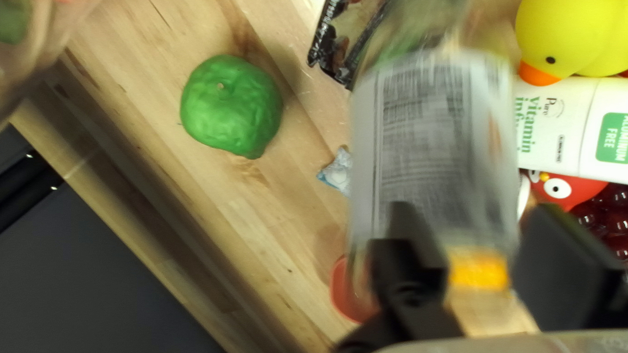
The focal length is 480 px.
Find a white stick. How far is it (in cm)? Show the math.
Pixel: (586, 131)
Endpoints: (588, 178), (594, 78)
Apparent size = sqrt((594 - 588)**2 + (178 - 78)**2) = 100 px
Actual size ~ 5.4 cm
Depth = focal length * actual size / apparent size = 480 * 5.4 / 100 = 25.9 cm
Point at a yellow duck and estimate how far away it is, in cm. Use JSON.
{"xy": [599, 30], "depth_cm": 22.6}
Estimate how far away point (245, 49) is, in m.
0.363
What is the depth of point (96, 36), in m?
0.398
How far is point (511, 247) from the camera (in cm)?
15.6
